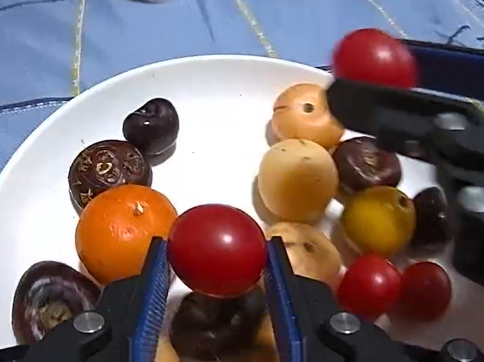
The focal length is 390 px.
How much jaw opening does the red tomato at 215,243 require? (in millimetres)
29
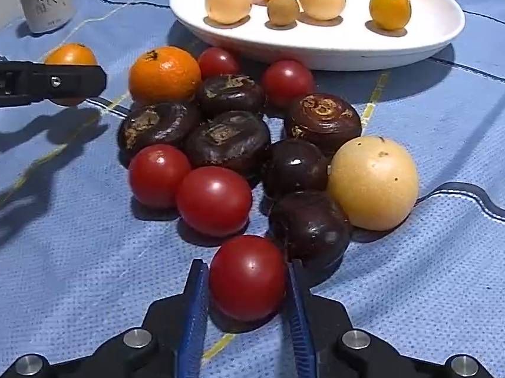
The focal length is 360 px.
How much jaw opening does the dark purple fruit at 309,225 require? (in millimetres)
27
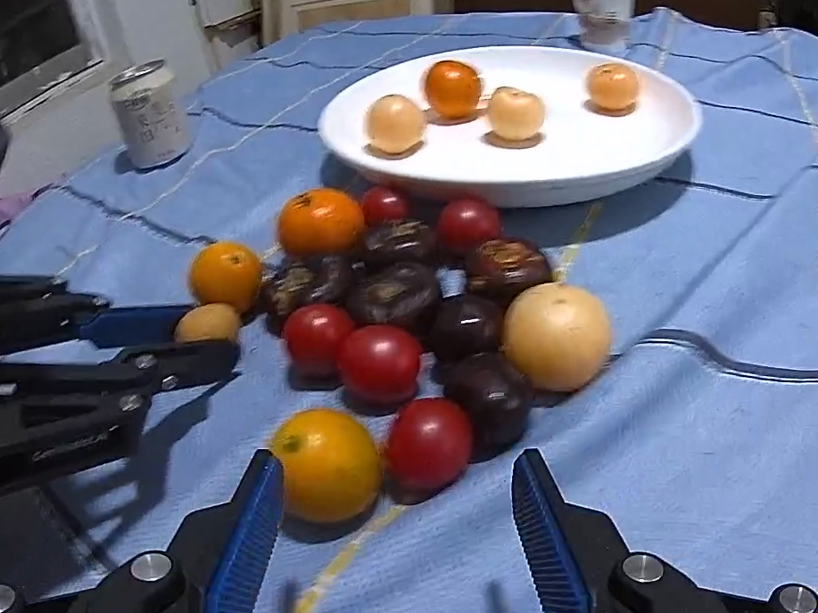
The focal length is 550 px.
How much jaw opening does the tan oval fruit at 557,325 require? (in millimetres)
40
